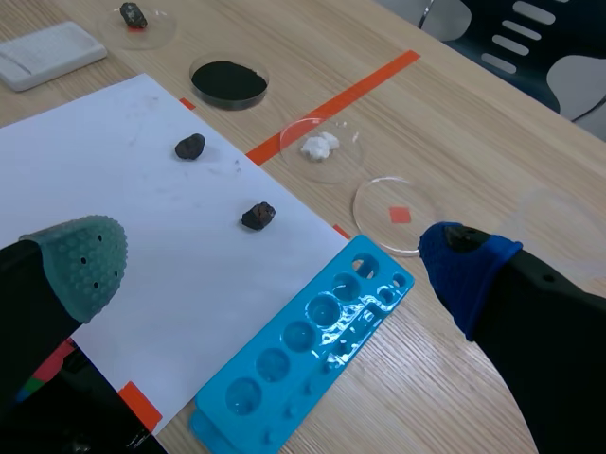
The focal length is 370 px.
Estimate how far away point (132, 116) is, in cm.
37.4
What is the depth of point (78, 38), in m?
0.401
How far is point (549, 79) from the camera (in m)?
1.092
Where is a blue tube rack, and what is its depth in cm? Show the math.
Pixel: (312, 350)
Edges: (266, 324), (333, 382)
Size in pixels = sqrt((333 - 266)**2 + (382 - 324)**2) = 89 px
Actual size ~ 5.3 cm
Distance from the camera = focal length * actual size / size in pixels = 370 * 5.3 / 89 = 22.0 cm
